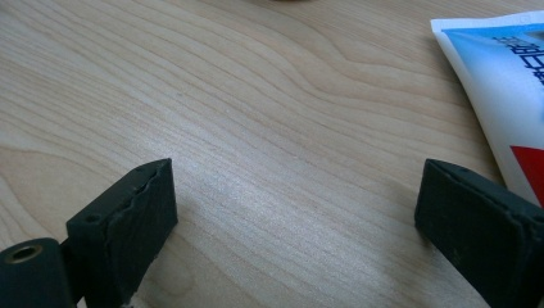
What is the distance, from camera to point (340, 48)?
5.48 inches

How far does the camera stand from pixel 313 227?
98mm

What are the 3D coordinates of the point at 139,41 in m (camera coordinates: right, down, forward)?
(-0.068, -0.059, 0.144)

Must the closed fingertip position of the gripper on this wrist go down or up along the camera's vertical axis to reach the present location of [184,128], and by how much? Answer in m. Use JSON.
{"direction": "up", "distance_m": 0.019}

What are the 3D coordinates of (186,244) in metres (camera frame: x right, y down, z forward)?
(-0.029, 0.031, 0.096)

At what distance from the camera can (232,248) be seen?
9.5cm

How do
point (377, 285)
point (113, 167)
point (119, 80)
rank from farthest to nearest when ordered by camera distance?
point (119, 80)
point (113, 167)
point (377, 285)

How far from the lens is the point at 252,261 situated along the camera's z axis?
9.3 centimetres

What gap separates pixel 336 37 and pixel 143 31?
0.102 m

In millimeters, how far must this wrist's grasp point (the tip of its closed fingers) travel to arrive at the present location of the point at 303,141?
14

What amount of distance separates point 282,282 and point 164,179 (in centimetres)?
5.0

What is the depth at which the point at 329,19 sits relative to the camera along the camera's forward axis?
5.87 inches

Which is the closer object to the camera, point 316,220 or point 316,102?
point 316,220

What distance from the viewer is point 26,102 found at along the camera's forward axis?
125 mm

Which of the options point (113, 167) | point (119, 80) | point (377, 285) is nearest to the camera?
point (377, 285)

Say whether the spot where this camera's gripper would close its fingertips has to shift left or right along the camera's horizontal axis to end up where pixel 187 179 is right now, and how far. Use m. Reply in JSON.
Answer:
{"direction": "left", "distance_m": 0.041}

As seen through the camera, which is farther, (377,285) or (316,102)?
(316,102)

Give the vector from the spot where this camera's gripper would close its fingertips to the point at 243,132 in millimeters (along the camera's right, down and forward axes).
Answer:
(-21, -17, 4)

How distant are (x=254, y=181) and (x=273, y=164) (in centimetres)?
1.0

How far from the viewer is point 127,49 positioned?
0.141 meters

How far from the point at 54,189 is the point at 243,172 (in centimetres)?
7.2

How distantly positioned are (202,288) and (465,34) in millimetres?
151

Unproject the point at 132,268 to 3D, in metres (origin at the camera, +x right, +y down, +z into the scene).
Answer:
(-0.033, 0.027, 0.065)

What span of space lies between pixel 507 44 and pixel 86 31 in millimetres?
201

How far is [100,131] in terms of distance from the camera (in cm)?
11.7

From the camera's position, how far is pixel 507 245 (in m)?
0.059

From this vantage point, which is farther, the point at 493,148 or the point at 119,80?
the point at 119,80
